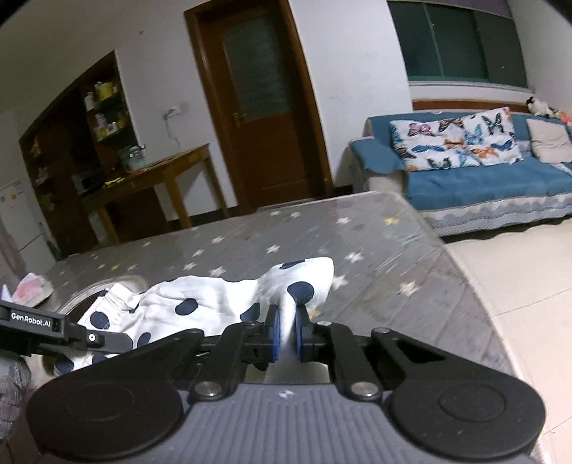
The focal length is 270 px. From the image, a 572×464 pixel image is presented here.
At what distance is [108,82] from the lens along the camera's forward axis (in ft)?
6.202

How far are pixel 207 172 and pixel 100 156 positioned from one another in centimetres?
139.3

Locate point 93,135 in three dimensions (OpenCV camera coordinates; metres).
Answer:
(-2.113, -1.237, 2.165)

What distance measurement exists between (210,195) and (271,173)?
0.603 m

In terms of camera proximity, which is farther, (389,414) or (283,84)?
(283,84)

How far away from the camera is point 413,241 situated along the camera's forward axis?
0.357m

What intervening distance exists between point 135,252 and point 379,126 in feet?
6.027

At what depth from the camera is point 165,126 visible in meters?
2.069

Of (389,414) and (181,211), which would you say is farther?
(181,211)

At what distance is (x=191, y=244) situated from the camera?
53.7 cm

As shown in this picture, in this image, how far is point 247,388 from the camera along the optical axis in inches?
2.23

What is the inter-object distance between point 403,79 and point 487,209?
1218 mm

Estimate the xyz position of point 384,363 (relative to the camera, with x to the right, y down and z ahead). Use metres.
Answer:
(0.030, 0.036, 0.072)

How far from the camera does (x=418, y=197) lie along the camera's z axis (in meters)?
1.269

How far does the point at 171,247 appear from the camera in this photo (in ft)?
1.803

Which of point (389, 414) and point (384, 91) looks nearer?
point (389, 414)

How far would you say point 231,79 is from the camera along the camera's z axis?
2.023 metres
